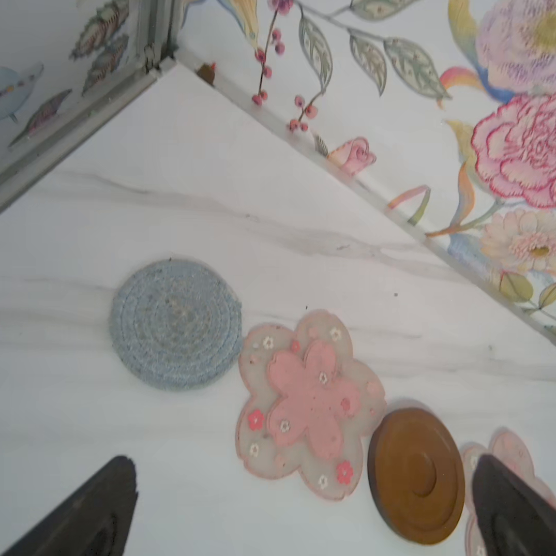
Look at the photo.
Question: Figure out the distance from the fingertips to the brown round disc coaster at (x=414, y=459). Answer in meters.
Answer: 0.289m

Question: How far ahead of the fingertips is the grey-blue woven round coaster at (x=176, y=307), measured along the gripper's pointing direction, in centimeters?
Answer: 19.8cm

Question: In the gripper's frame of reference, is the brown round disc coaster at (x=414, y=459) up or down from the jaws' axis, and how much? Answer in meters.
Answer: Down by 0.209m

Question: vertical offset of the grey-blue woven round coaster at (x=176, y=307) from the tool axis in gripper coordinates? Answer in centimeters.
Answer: Down by 6.8cm

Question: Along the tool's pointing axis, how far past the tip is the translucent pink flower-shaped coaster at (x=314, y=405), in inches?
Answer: 7.0in

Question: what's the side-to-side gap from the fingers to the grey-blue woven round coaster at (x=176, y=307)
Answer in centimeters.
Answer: Left by 10.7cm

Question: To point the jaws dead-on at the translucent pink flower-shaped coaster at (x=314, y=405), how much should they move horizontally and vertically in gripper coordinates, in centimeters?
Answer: Right by 1.3cm / down by 15.4cm

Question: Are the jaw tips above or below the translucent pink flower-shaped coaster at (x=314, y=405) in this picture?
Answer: Below

